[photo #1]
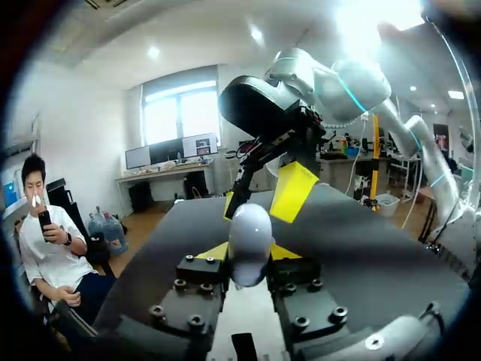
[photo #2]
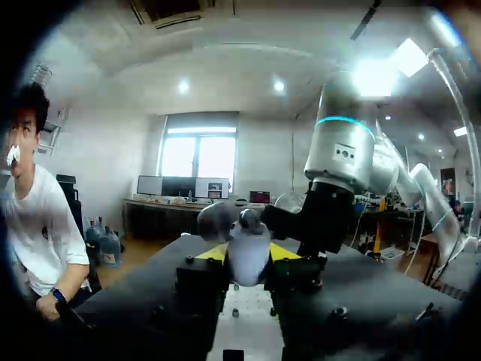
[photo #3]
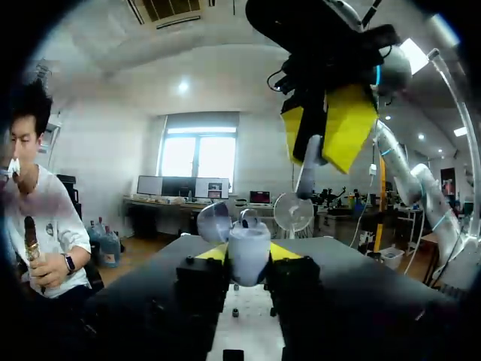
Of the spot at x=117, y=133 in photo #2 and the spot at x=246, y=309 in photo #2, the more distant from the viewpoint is the spot at x=117, y=133 in photo #2.
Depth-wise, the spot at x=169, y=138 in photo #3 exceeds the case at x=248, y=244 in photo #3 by 2.96 metres.
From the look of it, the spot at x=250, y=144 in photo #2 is 2.93 metres from the camera.
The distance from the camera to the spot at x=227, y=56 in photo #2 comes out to 1.54 metres.
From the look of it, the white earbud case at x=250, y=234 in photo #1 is 0.08 metres from the camera.
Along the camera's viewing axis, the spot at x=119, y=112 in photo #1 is 2.04 metres out.
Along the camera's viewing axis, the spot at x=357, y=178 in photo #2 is 0.15 metres out.
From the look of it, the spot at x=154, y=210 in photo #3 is 2.73 metres from the camera.
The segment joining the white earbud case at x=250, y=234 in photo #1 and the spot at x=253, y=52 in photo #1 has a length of 2.99 metres.
